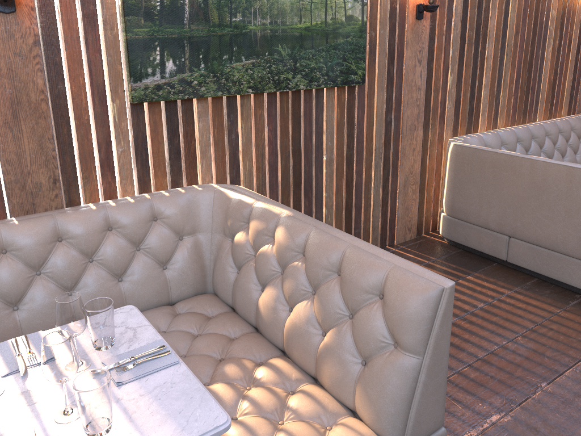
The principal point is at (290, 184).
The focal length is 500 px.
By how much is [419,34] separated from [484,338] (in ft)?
7.31

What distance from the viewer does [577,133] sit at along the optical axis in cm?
512

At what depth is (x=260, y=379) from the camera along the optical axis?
82.4 inches

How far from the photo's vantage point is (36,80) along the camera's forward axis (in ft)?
7.86

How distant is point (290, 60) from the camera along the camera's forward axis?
3126 millimetres

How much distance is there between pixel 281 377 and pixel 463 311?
1.56 metres

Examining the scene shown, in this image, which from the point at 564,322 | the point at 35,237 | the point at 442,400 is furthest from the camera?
the point at 564,322

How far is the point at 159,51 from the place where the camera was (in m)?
2.64

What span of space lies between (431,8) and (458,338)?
228cm

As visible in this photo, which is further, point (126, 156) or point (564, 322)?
point (564, 322)

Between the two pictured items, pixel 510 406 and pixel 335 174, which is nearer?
pixel 510 406

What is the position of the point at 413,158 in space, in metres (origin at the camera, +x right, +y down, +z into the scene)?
(1.00, -0.21, 4.09)

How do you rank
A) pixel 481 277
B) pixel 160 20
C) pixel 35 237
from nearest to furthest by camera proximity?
1. pixel 35 237
2. pixel 160 20
3. pixel 481 277

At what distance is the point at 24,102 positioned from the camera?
2384mm

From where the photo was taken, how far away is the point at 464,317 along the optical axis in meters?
3.10

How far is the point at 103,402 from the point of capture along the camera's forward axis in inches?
50.3

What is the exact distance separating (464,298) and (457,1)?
230cm

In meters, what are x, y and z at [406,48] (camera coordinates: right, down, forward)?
(0.87, -1.02, 3.77)

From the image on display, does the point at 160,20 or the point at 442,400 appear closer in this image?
the point at 442,400

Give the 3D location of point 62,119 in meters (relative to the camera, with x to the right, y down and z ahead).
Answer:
(-1.14, -0.32, 2.50)

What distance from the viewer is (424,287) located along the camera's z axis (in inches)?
67.3

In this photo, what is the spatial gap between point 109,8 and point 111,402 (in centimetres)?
194

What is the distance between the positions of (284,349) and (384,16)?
2.44 metres
